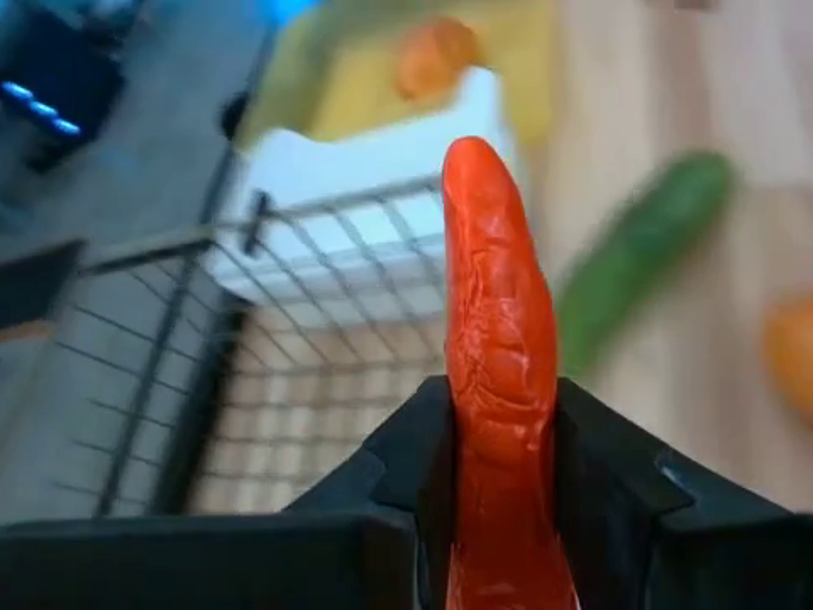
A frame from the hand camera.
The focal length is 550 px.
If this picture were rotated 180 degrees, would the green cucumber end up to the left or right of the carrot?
Left.
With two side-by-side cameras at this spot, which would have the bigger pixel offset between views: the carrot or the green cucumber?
The carrot.
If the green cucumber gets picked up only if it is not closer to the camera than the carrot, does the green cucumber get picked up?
Yes.
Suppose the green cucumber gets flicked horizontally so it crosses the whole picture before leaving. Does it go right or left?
Left.
